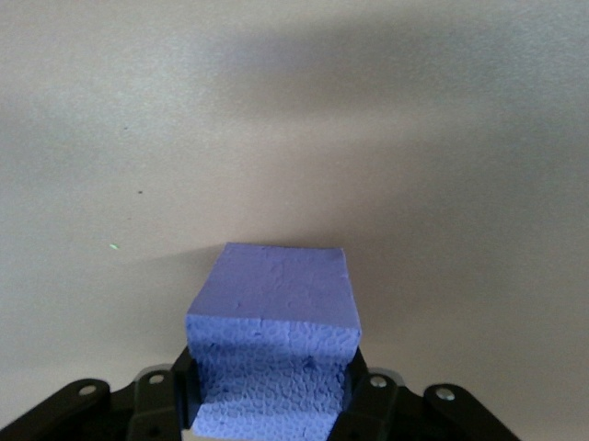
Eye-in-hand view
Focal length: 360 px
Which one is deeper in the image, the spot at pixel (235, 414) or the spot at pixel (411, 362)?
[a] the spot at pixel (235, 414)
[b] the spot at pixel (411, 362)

b

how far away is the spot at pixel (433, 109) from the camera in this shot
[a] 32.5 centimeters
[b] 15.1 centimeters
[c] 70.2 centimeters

b

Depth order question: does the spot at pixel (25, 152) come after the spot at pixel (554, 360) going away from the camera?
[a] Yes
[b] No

b

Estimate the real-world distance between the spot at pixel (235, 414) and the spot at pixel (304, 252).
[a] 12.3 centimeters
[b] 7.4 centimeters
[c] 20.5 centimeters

b

